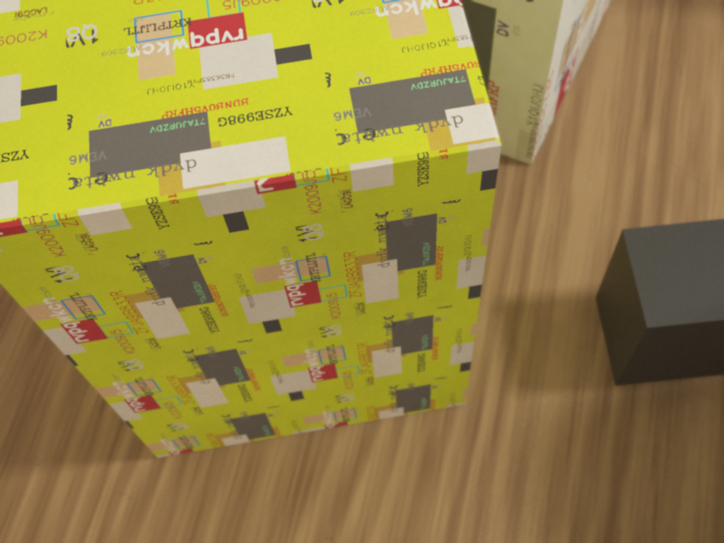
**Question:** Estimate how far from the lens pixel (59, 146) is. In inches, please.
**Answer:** 6.9

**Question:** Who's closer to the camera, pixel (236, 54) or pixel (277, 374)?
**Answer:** pixel (236, 54)

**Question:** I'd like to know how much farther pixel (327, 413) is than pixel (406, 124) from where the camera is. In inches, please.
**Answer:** 4.5

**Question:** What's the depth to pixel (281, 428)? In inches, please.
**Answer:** 11.5

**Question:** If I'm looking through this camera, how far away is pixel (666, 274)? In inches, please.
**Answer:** 10.5

